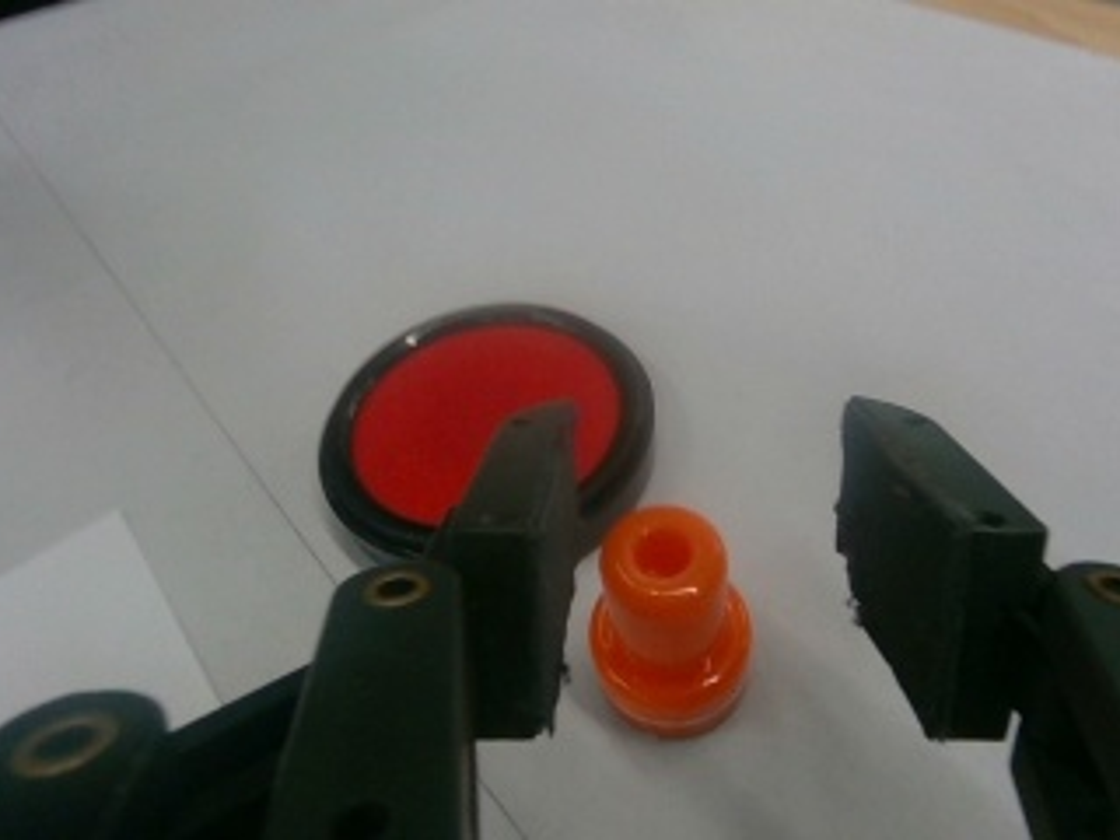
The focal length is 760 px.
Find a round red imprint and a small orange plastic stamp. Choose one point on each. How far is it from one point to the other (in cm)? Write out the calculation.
Round red imprint: pixel (488, 372), depth ≈ 16.6 cm
Small orange plastic stamp: pixel (673, 621), depth ≈ 10.6 cm
Difference in the image plane ≈ 5.4 cm
Depth difference = 16.6 - 10.6 = 6.0 cm
Straight-line distance = sqrt(difference in the image plane^2 + depth difference^2) = sqrt(5.4^2 + 6.0^2) = 8.1 cm
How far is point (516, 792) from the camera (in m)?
0.119
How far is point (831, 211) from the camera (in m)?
0.214
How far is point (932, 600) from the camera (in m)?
0.075
